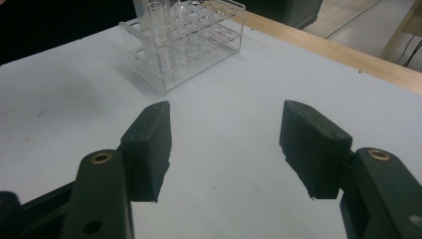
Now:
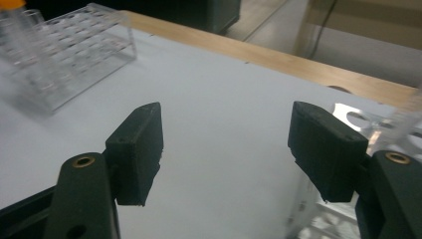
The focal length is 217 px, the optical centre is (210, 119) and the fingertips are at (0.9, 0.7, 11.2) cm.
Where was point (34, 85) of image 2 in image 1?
[158, 65]
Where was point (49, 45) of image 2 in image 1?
[176, 29]
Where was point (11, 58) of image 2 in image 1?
[147, 38]
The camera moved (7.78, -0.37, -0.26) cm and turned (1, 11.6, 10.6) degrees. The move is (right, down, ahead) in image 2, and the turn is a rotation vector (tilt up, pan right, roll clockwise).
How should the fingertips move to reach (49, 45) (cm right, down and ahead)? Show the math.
In image 1: (176, 29)
Lens distortion: small
Without the rotation = (176, 29) rotated by (-1, -11.6, -10.6) degrees = (113, 40)
Shift in x = 113 - 49 = 64 px
Pixels from centre = 113 - 210 = -97 px
Depth = (focal length * move right - pixels from centre * move ahead) / shift = (217 * 7.78 - (-97) * (-0.26)) / 64 = (1688.26 - 25.22) / 64 = 1663.04 / 64 = 26.0 cm
Right of the camera ≈ -19.6 cm
Down from the camera ≈ -8.9 cm
Offset = (right, down, depth) - fingertips = (-19.6, -8.9, 26.0) - (0.9, 0.7, 11.2) = (-20.5, -9.6, 14.8) cm
Between the fingers? no
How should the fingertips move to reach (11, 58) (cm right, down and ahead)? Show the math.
In image 1: (147, 38)
Lens distortion: small
Without the rotation = (147, 38) rotated by (-1, -11.6, -10.6) degrees = (81, 53)
Shift in x = 81 - 11 = 70 px
Pixels from centre = 81 - 210 = -129 px
Depth = (focal length * move right - pixels from centre * move ahead) / shift = (217 * 7.78 - (-129) * (-0.26)) / 70 = (1688.26 - 33.54) / 70 = 1654.72 / 70 = 23.6 cm
Right of the camera ≈ -21.9 cm
Down from the camera ≈ -6.7 cm
Offset = (right, down, depth) - fingertips = (-21.9, -6.7, 23.6) - (0.9, 0.7, 11.2) = (-22.8, -7.4, 12.4) cm
Between the fingers? no
